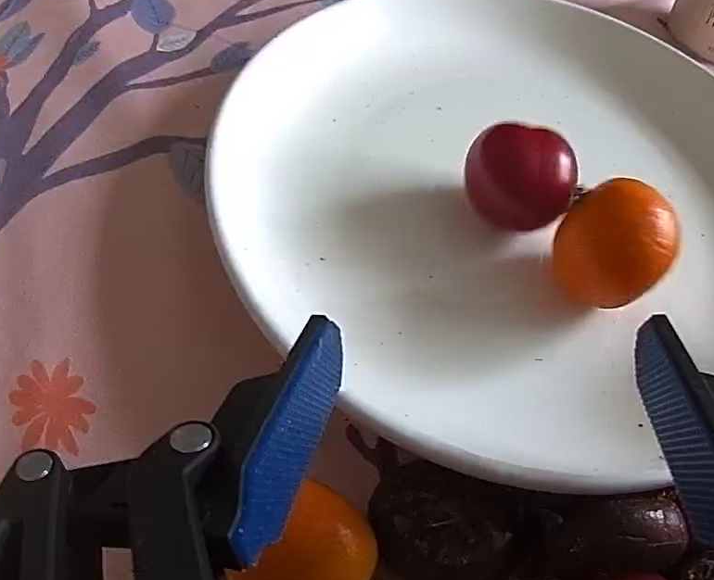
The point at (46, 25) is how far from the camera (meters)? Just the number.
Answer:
0.273
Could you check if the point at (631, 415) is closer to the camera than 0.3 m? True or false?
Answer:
True
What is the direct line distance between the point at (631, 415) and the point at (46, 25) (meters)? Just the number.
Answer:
0.347
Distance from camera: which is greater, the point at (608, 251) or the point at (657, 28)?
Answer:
point at (657, 28)
